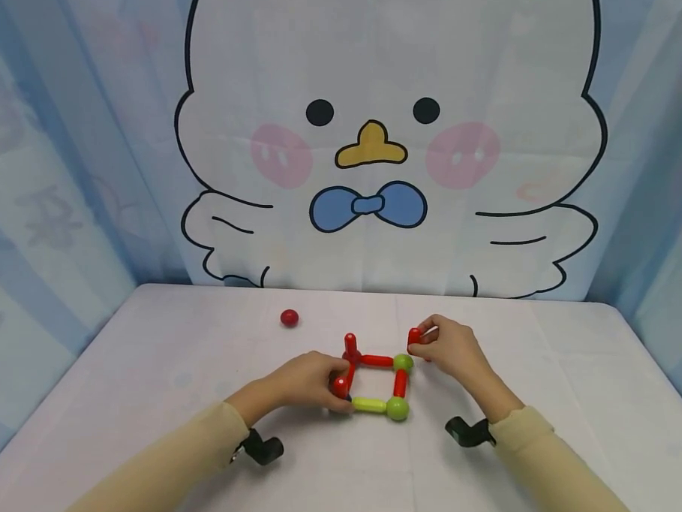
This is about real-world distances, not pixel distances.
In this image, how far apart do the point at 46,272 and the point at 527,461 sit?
72.0 cm

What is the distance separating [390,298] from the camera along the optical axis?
753 millimetres

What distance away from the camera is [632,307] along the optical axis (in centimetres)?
70.4

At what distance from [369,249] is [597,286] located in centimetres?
47.9

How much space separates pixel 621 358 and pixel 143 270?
944 mm

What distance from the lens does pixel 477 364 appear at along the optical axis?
0.456 metres

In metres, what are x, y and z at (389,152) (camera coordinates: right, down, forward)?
(0.082, -0.191, 0.608)

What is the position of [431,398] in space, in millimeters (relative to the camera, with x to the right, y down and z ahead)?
(142, 246, 569)

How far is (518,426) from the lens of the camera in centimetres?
39.5

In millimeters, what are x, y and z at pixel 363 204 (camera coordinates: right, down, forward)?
(41, -105, 668)

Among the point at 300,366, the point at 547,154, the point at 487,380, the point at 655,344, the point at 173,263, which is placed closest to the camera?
the point at 487,380

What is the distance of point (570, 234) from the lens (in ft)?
2.095

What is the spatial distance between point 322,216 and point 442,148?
0.239 m

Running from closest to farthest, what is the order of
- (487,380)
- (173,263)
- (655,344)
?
(487,380)
(655,344)
(173,263)

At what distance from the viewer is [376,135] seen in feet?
1.952

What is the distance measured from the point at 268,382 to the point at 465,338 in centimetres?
27.0

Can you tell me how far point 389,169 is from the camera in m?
0.630

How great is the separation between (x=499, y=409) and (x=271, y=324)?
0.425 metres

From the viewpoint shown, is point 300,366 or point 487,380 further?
point 300,366

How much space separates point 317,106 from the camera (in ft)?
1.748

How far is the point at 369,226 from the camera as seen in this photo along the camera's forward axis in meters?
0.694

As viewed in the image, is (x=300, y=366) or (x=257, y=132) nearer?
(x=300, y=366)

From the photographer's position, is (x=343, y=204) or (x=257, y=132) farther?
(x=343, y=204)
